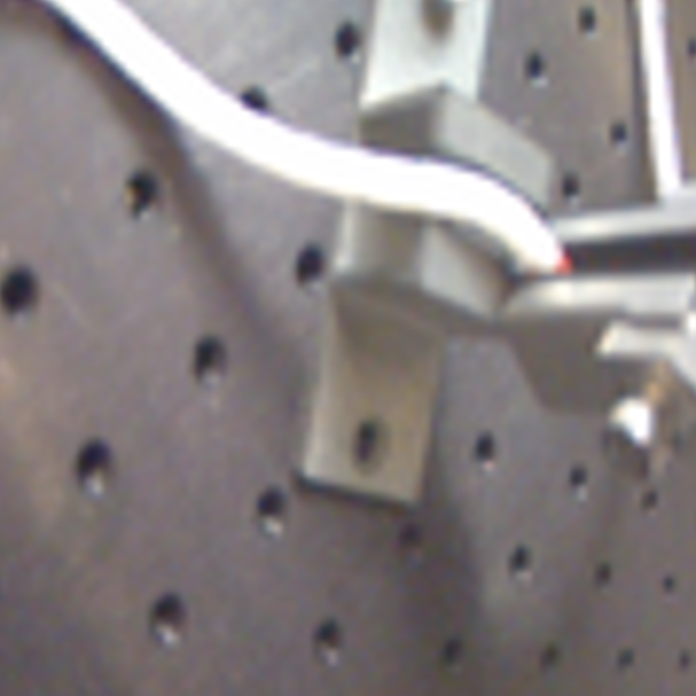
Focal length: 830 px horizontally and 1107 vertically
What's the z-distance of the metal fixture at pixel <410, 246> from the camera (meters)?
0.135 m.
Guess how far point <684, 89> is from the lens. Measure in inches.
About 9.0 in.
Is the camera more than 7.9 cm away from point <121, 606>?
yes
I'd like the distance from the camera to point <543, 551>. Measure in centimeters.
It's about 19.4 cm away.
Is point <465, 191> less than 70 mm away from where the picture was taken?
no
